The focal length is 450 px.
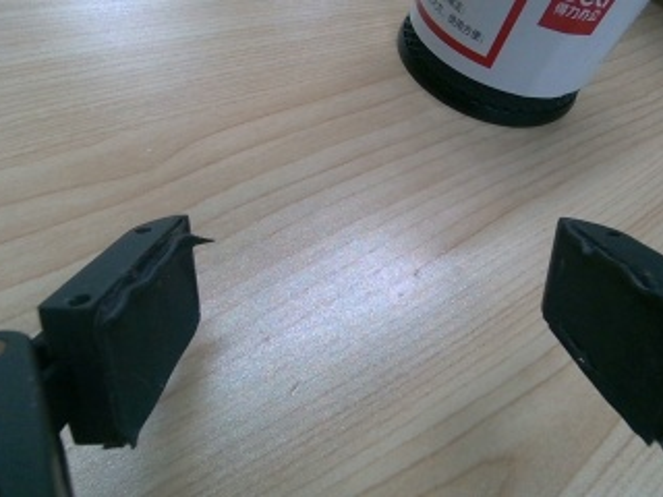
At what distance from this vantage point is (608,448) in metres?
0.117

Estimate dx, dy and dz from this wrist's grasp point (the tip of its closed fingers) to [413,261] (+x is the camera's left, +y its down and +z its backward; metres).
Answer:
(-0.012, -0.002, -0.026)

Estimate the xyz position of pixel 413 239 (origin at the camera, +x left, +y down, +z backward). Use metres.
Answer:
(-0.026, -0.003, -0.143)

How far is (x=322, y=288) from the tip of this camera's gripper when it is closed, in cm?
2.3

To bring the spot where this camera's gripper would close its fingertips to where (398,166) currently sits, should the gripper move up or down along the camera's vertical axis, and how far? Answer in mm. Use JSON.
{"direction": "up", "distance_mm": 35}

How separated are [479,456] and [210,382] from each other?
0.070 metres

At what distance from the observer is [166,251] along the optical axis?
0.277 feet

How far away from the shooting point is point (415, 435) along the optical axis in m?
0.111

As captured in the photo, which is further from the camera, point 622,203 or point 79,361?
point 622,203

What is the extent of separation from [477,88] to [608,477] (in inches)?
5.30

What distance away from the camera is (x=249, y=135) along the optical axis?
15.4cm

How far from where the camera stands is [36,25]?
0.540 ft

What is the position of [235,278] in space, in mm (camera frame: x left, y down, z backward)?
(27, 8, -126)

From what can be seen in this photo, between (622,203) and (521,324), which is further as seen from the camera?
(622,203)

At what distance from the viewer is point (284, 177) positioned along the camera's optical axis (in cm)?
14.8

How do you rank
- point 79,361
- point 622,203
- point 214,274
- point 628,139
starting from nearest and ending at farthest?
point 79,361, point 214,274, point 622,203, point 628,139

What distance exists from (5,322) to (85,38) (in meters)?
0.111

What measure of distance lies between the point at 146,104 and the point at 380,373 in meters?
0.117

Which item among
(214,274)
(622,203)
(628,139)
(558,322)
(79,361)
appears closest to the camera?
(79,361)

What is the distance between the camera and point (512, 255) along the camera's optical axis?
0.146 m

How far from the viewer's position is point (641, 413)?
0.073 metres

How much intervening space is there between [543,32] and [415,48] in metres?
0.052

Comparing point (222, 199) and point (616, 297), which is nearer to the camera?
point (616, 297)

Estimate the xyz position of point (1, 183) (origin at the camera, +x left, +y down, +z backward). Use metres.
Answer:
(0.094, -0.019, -0.129)

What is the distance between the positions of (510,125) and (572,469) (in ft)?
0.413

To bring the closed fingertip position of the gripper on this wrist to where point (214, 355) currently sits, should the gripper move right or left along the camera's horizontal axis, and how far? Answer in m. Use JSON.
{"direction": "left", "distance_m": 0.043}

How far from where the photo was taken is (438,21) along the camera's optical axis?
0.164 metres
